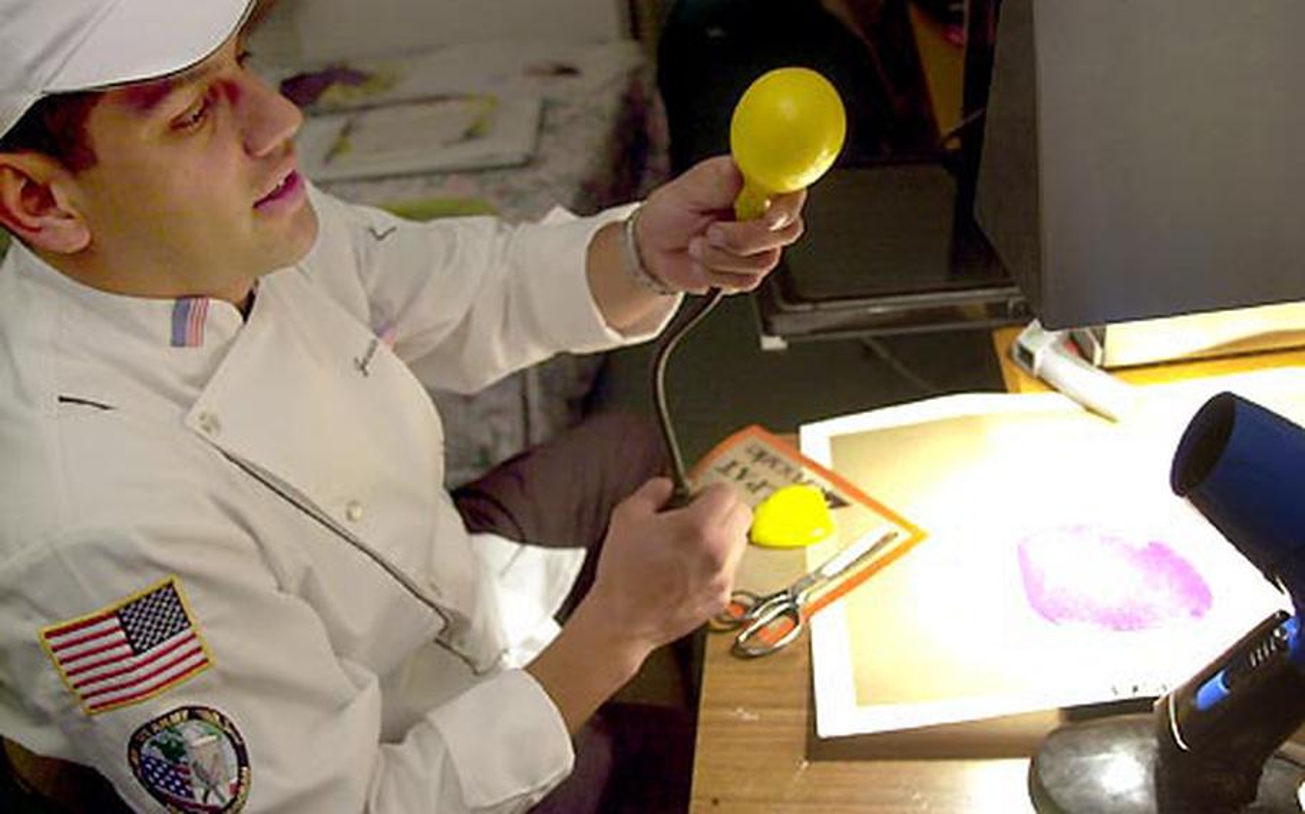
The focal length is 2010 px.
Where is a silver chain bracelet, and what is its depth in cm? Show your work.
Position in the image: (638, 260)
Endpoints: (625, 218), (658, 295)
Span in the image = √((658 − 625)² + (295 − 218)²) = 84 px
Real span ≈ 6.3 cm
Depth = focal length × real span / span in the image = 2010 × 6.3 / 84 = 150.8 cm
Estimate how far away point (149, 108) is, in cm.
119.4
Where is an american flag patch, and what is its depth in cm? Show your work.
Position in the image: (128, 648)
Endpoints: (59, 669), (195, 628)
Span in the image = √((195 − 59)² + (669 − 628)²) = 142 px
Real span ≈ 8.3 cm
Depth = focal length × real span / span in the image = 2010 × 8.3 / 142 = 117.5 cm
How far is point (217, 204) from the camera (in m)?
1.252
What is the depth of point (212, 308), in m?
1.311
